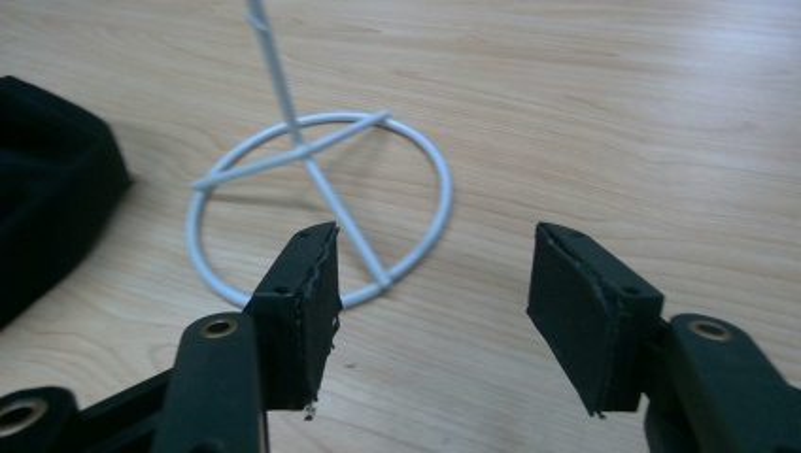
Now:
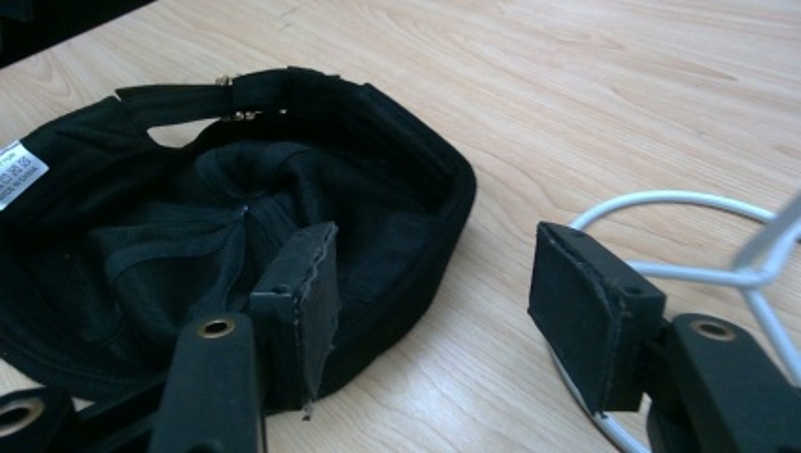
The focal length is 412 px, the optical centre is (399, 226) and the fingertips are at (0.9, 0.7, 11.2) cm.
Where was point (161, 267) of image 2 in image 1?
out of view
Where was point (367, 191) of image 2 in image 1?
[36, 170]
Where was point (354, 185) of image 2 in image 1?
[18, 167]
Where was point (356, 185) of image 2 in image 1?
[21, 166]
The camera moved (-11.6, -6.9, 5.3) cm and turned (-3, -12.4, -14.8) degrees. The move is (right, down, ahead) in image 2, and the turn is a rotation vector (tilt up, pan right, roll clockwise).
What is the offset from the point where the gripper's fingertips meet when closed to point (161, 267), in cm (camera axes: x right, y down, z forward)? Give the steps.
Same point in image 1: out of view, so can't triangulate
Depth ≈ 18.7 cm
Right of the camera = (x − centre x) × depth / focal length = (161 − 399) × 18.7 / 412 = -10.8 cm
Down from the camera = (y − centre y) × depth / focal length = (267 − 226) × 18.7 / 412 = 1.9 cm
Offset = (right, down, depth) − fingertips = (-10.8, 1.9, 18.7) − (0.9, 0.7, 11.2) = (-11.7, 1.2, 7.5) cm
Between the fingers? no
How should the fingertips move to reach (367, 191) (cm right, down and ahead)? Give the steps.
Same point in image 1: (36, 170)
Lens distortion: small
With the camera's turn undone = (36, 170) rotated by (3, 12.4, 14.8) degrees = (191, 88)
Shift in x = 191 − 367 = -176 px
Pixels from centre = 191 − 399 = -208 px
Depth = (focal length × move right − pixels from centre × move ahead) / shift = (412 × (-11.6) − (-208) × 5.3) / (-176) = (-4779.2 − (-1102.4)) / (-176) = -3676.8 / (-176) = 20.9 cm
Right of the camera = (x − centre x) × depth / focal length = (367 − 399) × 20.9 / 412 = -1.6 cm
Down from the camera = (y − centre y) × depth / focal length = (191 − 226) × 20.9 / 412 = -1.8 cm
Offset = (right, down, depth) − fingertips = (-1.6, -1.8, 20.9) − (0.9, 0.7, 11.2) = (-2.5, -2.5, 9.7) cm
Between the fingers? no
